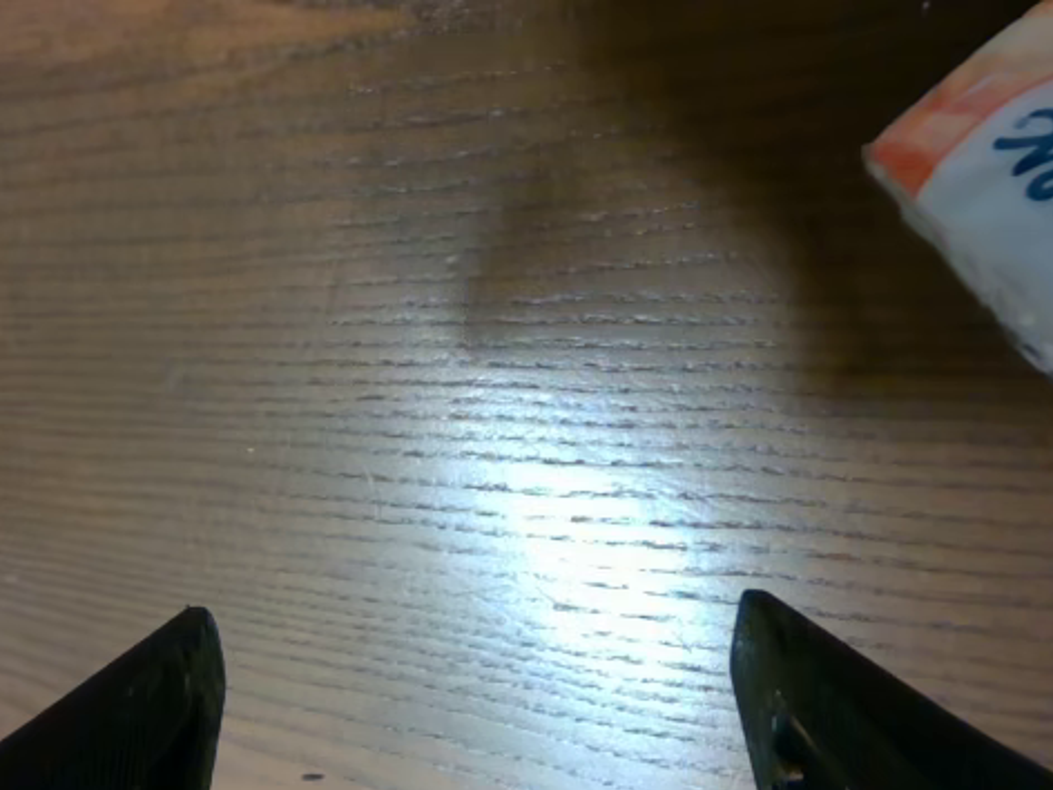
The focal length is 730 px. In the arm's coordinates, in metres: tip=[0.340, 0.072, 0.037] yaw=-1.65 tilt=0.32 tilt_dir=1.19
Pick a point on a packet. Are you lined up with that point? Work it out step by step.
Packet: at (1027, 164)
Going straight down, the gripper lands at: (539, 498)
Gap right in the picture ≈ 0.056 m
Gap up in the picture ≈ 0.063 m
Picture right, in the arm's axes = (cos(yaw), sin(yaw)) = (cos(-1.65), sin(-1.65)) = (-0.079, -0.997)
Picture up, in the arm's axes = (-sin(yaw), cos(yaw)) = (0.997, -0.079)
Move = gap right × picture right + gap up × picture up = 0.056 × (-0.079, -0.997) + 0.063 × (0.997, -0.079) = (0.058, -0.061) m
New position = tip + move = (0.340, 0.072) + (0.058, -0.061) = (0.398, 0.011) m
Distance to move = √(0.058² + (-0.061)²) = 0.084 m
Lined up (within 0.02 m)? 0.084 ≥ 0.02, so no
